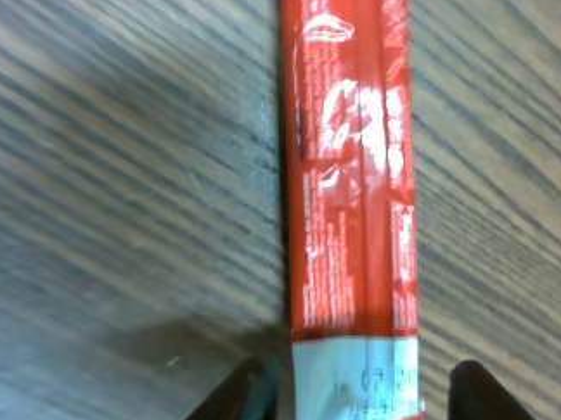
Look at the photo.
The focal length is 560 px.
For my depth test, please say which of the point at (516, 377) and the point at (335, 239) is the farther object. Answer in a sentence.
As for the point at (516, 377) and the point at (335, 239), the farther away is the point at (516, 377).
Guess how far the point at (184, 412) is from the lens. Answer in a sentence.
The point at (184, 412) lies at roughly 13.0 centimetres from the camera.
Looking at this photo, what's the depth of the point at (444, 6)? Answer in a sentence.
Along the camera's viewing axis, the point at (444, 6) is 13.3 centimetres out.
